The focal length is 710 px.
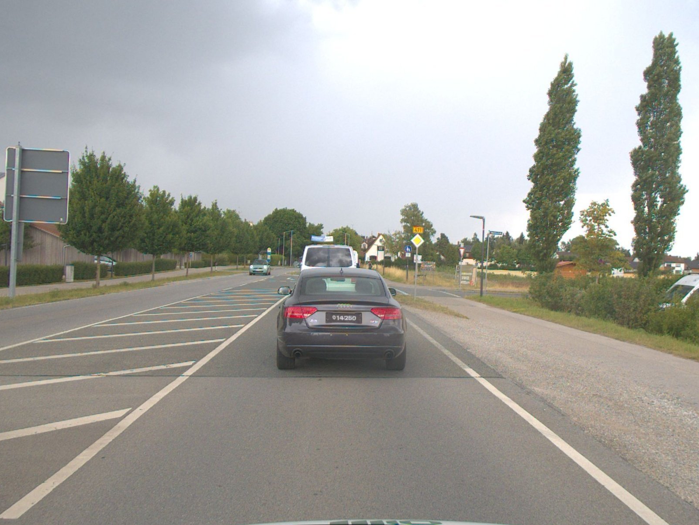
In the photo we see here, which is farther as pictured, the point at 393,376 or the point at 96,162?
the point at 96,162

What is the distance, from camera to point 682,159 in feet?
155

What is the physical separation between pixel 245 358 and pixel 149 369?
1.61 metres

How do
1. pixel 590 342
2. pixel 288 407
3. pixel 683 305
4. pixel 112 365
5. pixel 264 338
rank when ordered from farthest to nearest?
pixel 683 305 → pixel 590 342 → pixel 264 338 → pixel 112 365 → pixel 288 407

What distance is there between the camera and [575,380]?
32.3ft

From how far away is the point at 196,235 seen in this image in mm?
63431

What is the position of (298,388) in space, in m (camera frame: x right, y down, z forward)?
(-0.61, 1.43, 8.43)

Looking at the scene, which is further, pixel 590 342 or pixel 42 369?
pixel 590 342

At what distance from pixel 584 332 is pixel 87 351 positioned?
12.9 metres

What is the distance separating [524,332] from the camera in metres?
17.7

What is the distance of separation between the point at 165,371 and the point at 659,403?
6.37m

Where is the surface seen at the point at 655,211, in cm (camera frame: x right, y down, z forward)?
(2043, -323, 4705)

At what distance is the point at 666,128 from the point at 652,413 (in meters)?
45.0

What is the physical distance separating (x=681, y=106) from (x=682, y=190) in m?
5.71

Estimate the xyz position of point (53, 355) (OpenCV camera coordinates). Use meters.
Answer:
(-4.58, 1.37, 10.90)

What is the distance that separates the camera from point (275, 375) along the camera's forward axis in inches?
365

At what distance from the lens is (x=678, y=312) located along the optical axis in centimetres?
2348

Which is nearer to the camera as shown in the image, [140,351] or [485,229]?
[140,351]

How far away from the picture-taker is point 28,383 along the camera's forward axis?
334 inches

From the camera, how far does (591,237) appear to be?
34.0 metres

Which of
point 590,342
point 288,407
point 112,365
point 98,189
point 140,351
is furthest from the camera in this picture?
point 98,189

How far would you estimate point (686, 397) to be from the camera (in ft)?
30.4

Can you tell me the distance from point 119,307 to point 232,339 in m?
9.78
